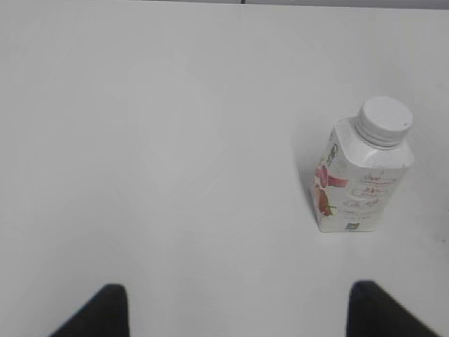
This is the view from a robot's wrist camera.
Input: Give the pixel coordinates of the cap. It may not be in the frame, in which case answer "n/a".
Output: column 383, row 120
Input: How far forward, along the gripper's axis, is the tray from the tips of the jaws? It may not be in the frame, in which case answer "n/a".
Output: n/a
